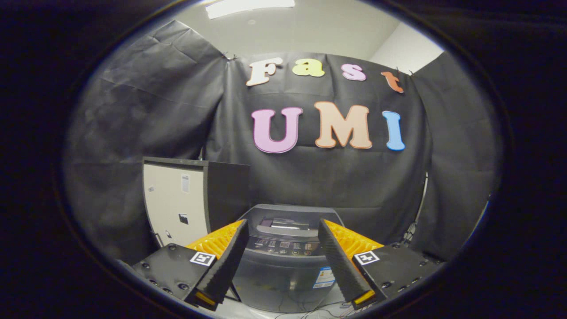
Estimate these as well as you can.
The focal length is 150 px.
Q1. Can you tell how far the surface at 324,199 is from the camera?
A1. 75.4 centimetres.

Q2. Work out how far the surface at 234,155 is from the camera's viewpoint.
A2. 85.7 centimetres.

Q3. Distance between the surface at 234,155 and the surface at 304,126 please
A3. 46.7 centimetres.

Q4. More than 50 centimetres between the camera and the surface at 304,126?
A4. Yes.

